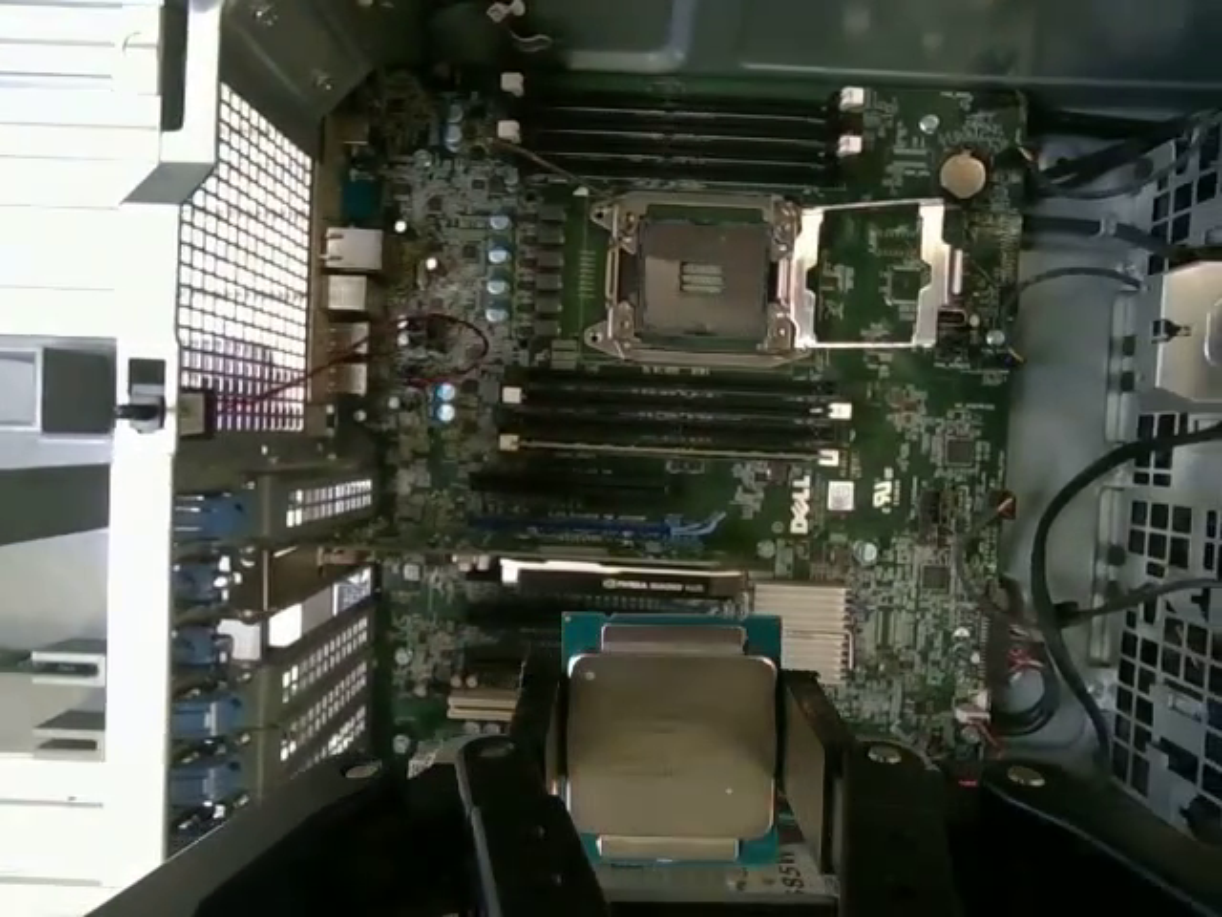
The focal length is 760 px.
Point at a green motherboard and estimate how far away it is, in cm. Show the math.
Position in the image: (697, 377)
Opposite edges: (384, 412), (1005, 417)
Size in pixels = √((1005 − 384)² + (417 − 412)²) = 621 px
Actual size ≈ 28.5 cm
Distance = focal length × actual size / size in pixels = 760 × 28.5 / 621 = 34.9 cm
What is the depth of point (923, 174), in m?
0.340
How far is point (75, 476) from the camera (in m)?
0.328
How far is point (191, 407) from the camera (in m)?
0.207
